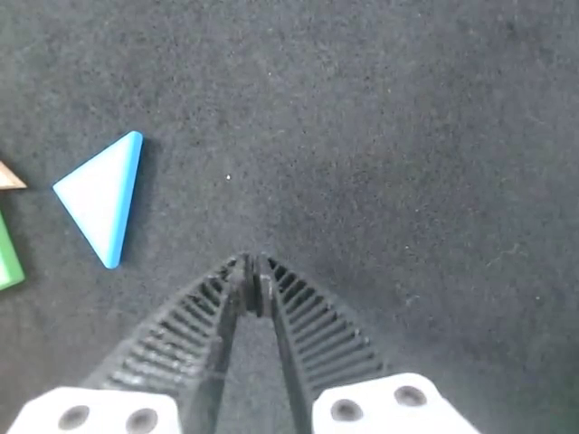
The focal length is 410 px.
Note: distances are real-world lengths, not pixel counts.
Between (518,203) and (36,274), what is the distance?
0.170 m

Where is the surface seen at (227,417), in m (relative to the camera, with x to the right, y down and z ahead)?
(-0.020, 0.072, 0.144)

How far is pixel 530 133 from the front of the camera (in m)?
0.138

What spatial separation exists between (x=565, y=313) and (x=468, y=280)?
3.3cm

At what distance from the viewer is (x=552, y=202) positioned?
0.137 meters

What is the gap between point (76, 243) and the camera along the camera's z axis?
0.488 ft

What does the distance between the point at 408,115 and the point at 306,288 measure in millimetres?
72

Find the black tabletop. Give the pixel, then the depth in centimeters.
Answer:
(406, 108), 14.1 centimeters

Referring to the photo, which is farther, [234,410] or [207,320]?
[234,410]

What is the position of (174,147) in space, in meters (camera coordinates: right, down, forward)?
(-0.039, -0.022, 0.146)

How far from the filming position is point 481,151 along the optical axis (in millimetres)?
139

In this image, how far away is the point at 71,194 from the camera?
0.141 m

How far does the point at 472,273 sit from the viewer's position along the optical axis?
0.139 metres

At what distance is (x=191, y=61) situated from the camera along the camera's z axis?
14.7 cm

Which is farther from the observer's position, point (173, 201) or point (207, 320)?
point (173, 201)

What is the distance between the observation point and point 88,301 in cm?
14.8

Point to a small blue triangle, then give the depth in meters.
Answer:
[99, 194], 0.140 meters

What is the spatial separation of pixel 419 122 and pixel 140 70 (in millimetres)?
100
